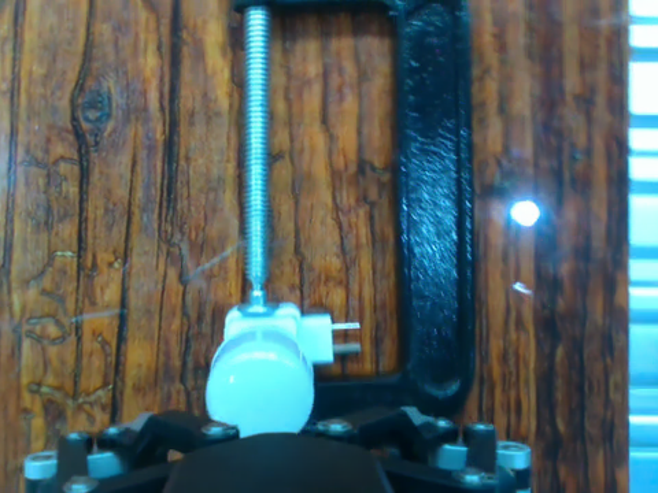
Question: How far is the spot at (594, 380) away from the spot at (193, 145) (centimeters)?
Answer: 28.2

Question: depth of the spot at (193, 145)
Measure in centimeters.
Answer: 37.1

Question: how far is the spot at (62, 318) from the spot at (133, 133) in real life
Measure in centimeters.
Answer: 12.2

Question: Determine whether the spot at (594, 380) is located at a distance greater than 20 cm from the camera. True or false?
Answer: true

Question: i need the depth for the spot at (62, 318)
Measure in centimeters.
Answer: 37.4

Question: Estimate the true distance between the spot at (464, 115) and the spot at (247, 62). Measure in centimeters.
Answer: 12.8

